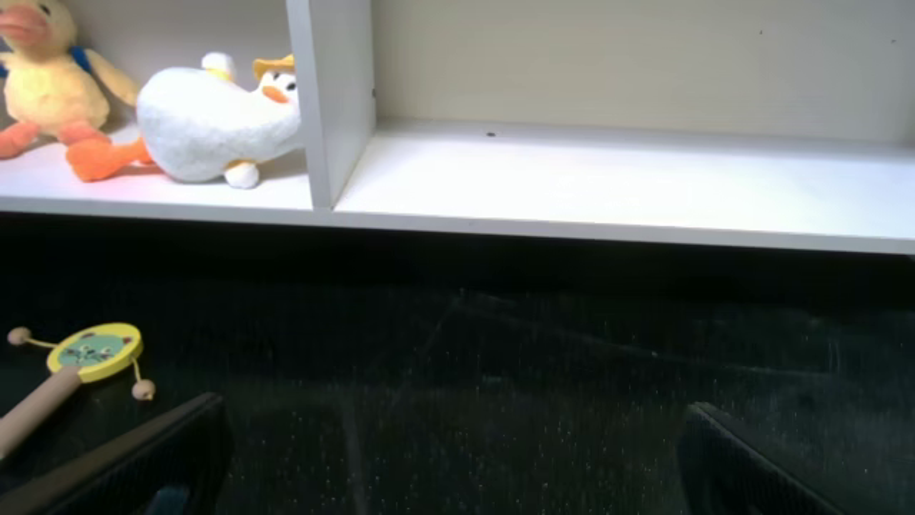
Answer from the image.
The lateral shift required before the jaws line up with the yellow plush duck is 31.5 centimetres left.
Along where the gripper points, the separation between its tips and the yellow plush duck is 29.7 centimetres.
